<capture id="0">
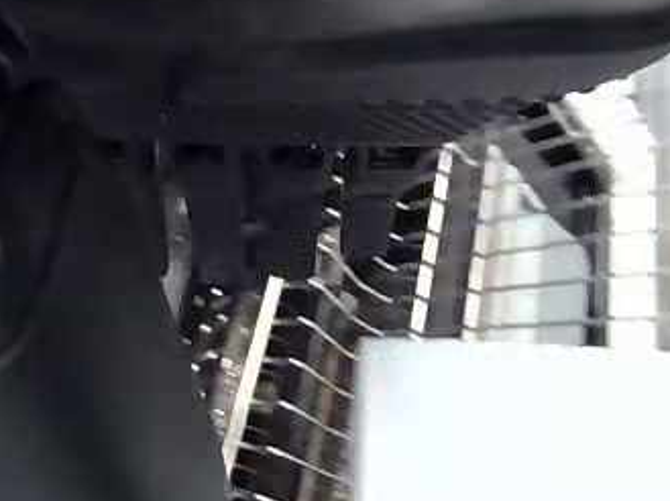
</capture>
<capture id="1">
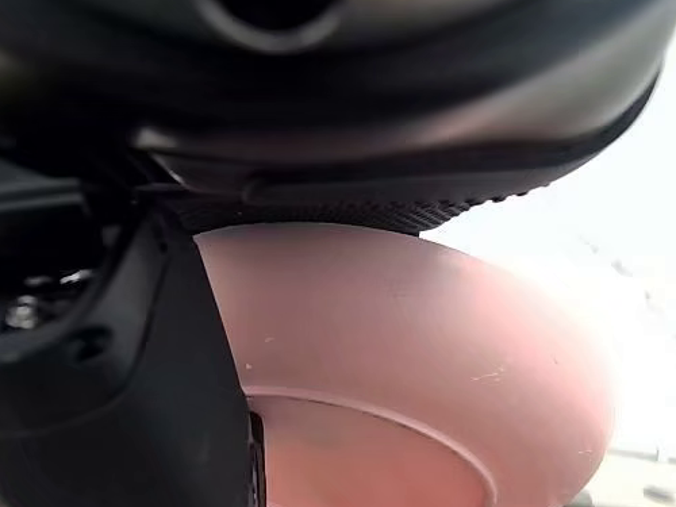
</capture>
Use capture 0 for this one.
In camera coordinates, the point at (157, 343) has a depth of 0.07 metres.
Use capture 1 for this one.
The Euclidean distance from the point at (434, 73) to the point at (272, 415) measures 0.11 metres.
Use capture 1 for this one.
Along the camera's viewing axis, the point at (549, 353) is 0.10 metres out.
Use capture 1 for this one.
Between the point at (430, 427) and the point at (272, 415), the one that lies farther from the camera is the point at (272, 415).
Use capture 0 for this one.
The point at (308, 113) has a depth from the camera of 0.08 metres.
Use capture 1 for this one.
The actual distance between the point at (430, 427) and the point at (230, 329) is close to 0.05 metres.
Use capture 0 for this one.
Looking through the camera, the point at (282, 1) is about 0.05 metres away.
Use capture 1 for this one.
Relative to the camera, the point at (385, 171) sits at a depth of 0.06 metres.
